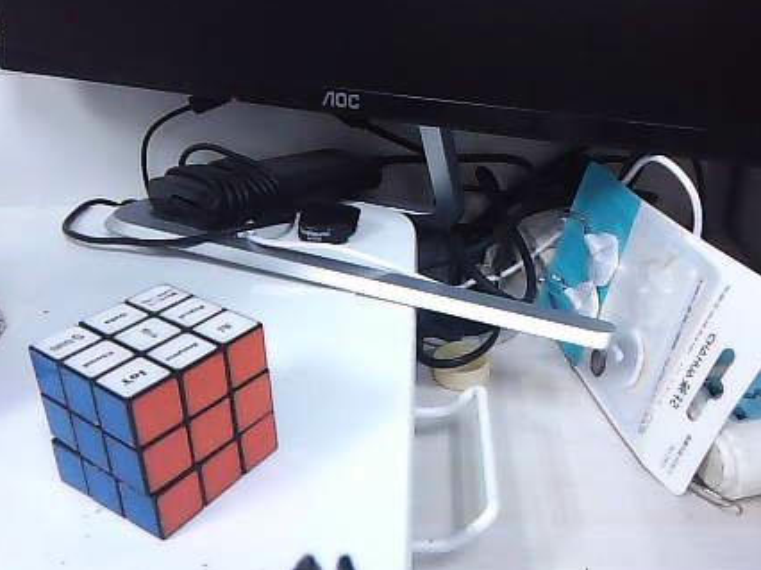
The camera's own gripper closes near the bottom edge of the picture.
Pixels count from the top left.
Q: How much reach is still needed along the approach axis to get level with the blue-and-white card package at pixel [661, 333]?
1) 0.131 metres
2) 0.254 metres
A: 2
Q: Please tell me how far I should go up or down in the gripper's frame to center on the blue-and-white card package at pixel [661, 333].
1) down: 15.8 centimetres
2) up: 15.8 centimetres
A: 1
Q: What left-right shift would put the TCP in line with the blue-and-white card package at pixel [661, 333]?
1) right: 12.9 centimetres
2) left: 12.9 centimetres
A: 1
